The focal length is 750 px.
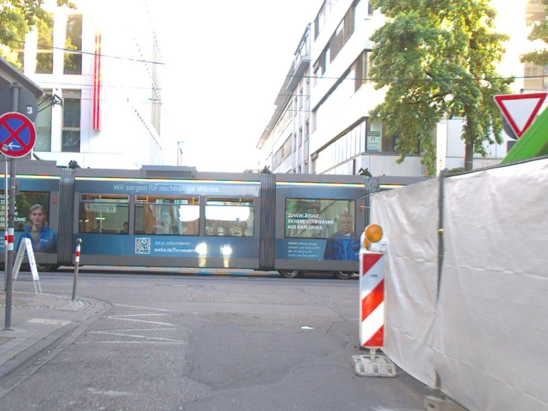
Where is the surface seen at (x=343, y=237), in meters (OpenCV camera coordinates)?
(2.26, 1.02, 24.78)

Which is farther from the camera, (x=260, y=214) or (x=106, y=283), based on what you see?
(x=260, y=214)

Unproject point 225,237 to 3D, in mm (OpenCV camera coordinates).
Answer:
(-1575, 1001, 24443)

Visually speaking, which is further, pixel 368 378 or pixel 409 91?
pixel 409 91

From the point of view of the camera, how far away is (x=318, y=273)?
81.7 ft

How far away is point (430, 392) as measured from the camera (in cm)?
800

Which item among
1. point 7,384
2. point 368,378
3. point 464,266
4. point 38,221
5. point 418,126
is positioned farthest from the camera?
point 418,126

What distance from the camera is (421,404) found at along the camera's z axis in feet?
23.9

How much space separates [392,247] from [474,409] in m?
2.98

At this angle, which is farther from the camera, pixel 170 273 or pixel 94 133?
pixel 94 133

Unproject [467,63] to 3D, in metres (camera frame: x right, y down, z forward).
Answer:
(8.33, -5.83, 33.12)

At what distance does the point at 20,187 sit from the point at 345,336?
15.8 meters

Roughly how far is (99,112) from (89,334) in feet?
79.3

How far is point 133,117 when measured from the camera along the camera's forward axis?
130 feet

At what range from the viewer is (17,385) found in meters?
7.43

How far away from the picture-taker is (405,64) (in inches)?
1129

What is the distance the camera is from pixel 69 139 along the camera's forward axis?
35.1 m

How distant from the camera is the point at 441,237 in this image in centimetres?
665

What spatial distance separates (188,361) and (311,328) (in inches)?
151

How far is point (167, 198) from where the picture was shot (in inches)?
955

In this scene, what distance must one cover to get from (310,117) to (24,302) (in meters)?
42.7

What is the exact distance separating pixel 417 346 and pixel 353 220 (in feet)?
57.4

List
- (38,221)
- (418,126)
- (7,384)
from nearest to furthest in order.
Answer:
(7,384)
(38,221)
(418,126)
